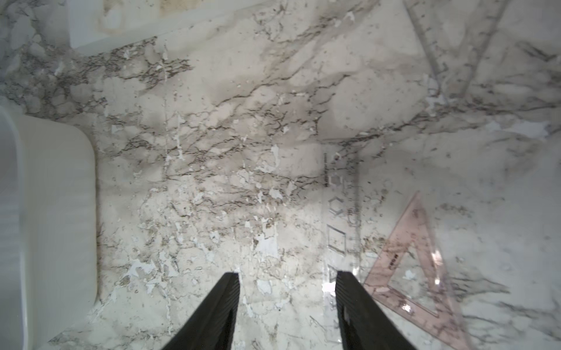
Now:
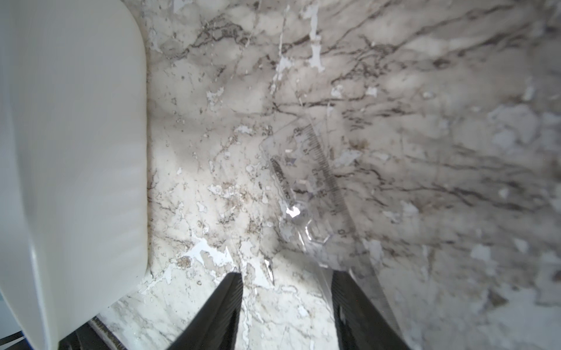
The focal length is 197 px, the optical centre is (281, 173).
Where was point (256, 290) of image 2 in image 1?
[170, 279]
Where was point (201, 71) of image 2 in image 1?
[129, 162]
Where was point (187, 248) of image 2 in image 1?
[126, 269]
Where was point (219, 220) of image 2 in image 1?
[145, 244]
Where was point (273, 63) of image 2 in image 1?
[164, 157]
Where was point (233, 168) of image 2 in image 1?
[150, 211]
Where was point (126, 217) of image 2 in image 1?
[81, 257]
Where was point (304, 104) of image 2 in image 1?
[179, 175]
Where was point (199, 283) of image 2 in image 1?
[136, 291]
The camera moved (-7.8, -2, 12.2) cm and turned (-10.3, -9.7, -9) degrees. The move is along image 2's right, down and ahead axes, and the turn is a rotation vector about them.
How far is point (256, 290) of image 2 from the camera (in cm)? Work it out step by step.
In image 1: (170, 279)
Lens distortion: small, but non-square pixels can throw off triangulation
Depth by eye ≈ 12.5 cm
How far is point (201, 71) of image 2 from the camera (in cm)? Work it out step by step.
In image 1: (129, 162)
Lens distortion: small, but non-square pixels can throw off triangulation
Depth by eye ≈ 12.0 cm
